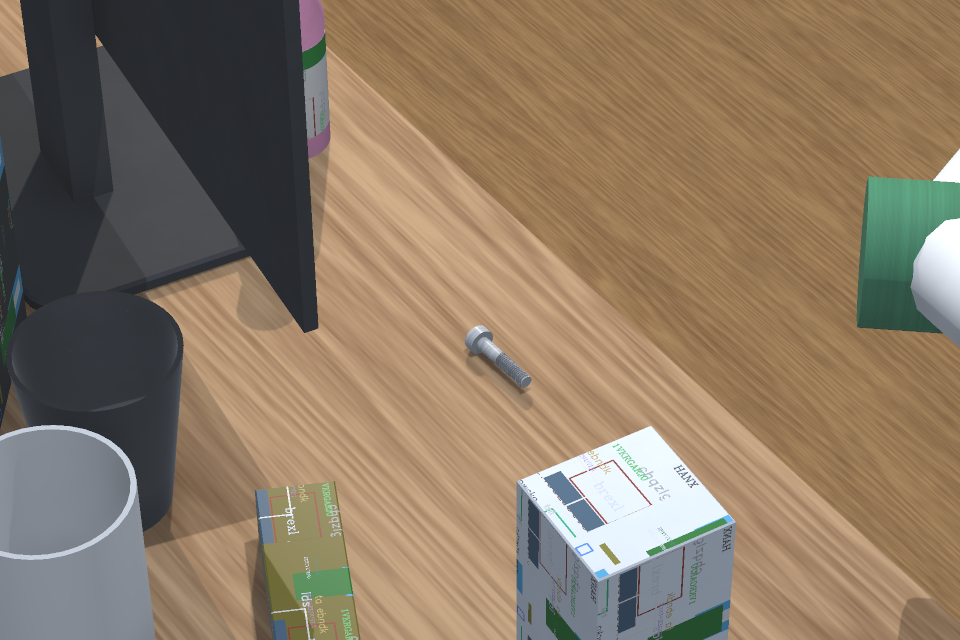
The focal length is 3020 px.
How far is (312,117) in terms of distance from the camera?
1811mm

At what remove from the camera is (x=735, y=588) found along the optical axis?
1.568 metres

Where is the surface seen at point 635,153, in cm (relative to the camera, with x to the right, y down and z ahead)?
(16.3, -17.4, 316.6)

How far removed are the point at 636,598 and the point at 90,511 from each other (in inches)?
13.23

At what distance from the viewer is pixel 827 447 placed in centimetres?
284.2

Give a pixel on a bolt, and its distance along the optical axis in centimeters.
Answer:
(485, 345), 169.0 centimeters

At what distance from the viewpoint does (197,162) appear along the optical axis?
1613 mm

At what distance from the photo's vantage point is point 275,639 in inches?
58.88

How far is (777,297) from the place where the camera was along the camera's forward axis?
9.835 feet

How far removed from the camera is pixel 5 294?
166.2 centimetres

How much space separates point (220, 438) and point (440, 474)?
0.407ft

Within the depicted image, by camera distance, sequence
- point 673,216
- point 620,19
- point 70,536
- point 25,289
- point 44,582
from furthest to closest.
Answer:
point 620,19
point 673,216
point 25,289
point 70,536
point 44,582

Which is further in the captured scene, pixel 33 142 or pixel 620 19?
pixel 620 19

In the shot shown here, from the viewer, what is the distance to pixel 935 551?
2742mm

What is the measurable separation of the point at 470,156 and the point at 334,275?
1423 mm

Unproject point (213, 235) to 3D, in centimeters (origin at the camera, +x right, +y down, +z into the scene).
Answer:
(-15.5, -4.9, 176.3)

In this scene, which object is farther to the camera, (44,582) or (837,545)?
(837,545)

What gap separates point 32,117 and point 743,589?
1.842 feet
